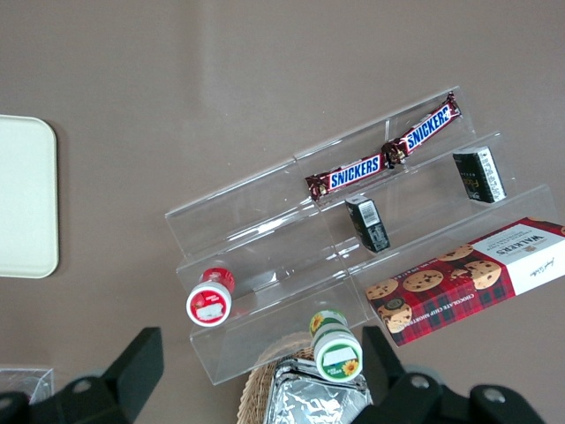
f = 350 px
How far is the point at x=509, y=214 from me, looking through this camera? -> 0.519 m.
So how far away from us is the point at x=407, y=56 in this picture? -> 0.561 m.
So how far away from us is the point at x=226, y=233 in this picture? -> 0.578 m.
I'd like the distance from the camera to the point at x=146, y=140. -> 0.556 m.
